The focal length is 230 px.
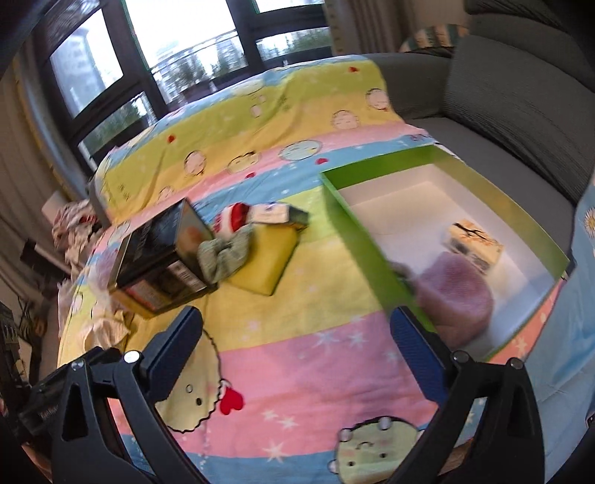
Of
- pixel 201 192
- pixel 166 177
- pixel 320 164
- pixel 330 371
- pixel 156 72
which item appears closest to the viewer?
pixel 330 371

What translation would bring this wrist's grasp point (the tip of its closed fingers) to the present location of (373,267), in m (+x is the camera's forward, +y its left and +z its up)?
(0.070, -0.066, 0.016)

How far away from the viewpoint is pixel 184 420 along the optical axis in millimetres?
172

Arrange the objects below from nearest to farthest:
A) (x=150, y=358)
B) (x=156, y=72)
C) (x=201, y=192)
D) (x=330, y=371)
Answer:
(x=150, y=358), (x=330, y=371), (x=201, y=192), (x=156, y=72)

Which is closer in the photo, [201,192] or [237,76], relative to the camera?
[201,192]

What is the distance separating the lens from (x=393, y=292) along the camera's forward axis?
0.168 m

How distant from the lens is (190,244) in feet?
0.876

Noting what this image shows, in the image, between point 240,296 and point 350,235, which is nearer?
point 350,235

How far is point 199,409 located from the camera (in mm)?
182

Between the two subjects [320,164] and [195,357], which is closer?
[195,357]

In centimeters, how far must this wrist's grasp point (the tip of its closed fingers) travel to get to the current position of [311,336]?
10.6

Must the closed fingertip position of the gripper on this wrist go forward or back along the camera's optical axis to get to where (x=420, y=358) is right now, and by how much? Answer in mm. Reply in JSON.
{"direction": "back", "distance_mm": 53}

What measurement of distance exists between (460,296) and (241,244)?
23.9 cm

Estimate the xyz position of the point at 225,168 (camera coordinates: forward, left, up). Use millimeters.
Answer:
(541, 187, 192)

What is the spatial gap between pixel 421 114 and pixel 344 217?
2.060ft

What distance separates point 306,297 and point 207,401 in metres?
0.165

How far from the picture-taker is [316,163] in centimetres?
44.0

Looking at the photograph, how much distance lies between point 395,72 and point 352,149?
1.215 ft

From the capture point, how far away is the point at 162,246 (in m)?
0.235

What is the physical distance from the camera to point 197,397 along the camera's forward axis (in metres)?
0.193

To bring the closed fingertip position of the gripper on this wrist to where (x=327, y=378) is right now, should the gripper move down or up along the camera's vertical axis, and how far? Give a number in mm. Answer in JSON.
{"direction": "down", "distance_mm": 86}

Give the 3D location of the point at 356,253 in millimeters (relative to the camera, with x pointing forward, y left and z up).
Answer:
(245, -62, -10)

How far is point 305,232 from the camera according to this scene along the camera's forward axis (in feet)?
1.051

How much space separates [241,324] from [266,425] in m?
0.121

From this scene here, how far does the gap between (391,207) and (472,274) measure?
0.170 m

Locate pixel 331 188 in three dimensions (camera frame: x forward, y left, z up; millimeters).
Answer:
(248, -36, 63)

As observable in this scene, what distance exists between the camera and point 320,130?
1.819 ft
